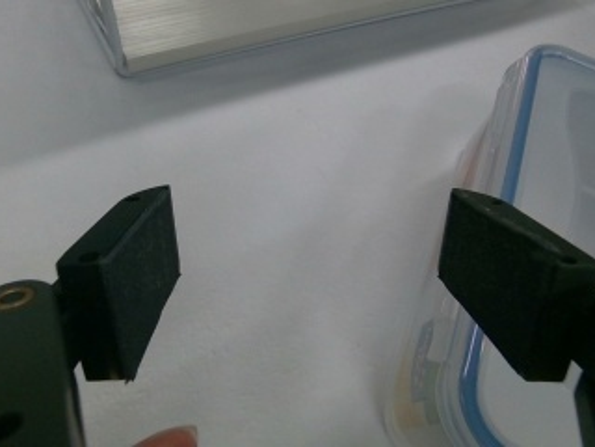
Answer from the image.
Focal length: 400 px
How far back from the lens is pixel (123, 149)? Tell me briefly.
20 cm.
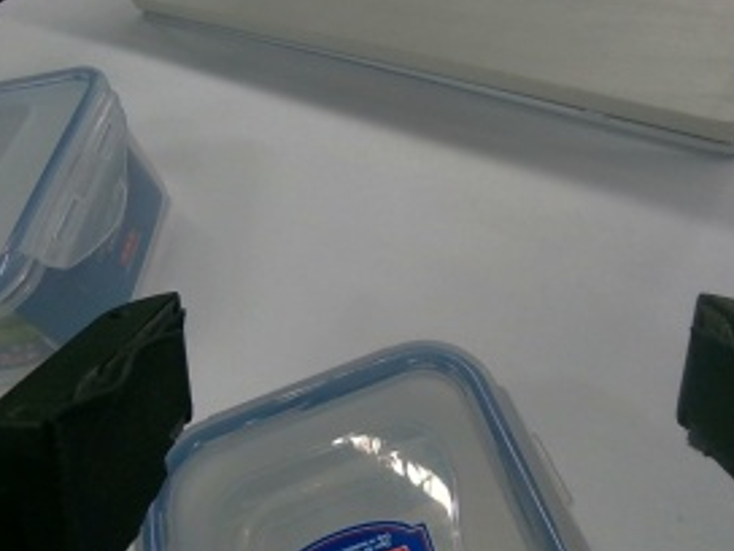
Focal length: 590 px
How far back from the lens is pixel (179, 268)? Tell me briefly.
26 cm.
